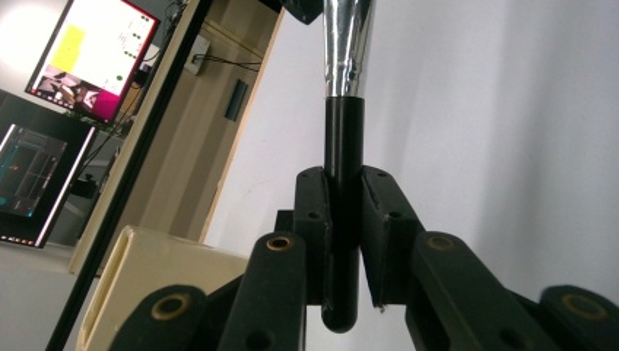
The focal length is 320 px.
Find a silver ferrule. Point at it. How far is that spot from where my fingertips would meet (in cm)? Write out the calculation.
Where the fingertips would meet: pixel (337, 196), depth ≈ 11.4 cm
Silver ferrule: pixel (349, 15), depth ≈ 8.9 cm
Ahead = object depth - fingertip depth = 8.9 - 11.4 = -2.5 cm
Right of the fingertips ≈ 0.2 cm
Down from the fingertips ≈ -5.2 cm
Straight-line distance = sqrt(ahead^2 + right^2 + down^2) = sqrt((-2.5)^2 + 0.2^2 + (-5.2)^2) = 5.8 cm
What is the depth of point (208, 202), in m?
1.507
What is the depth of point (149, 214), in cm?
134.7
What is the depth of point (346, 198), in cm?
9.5
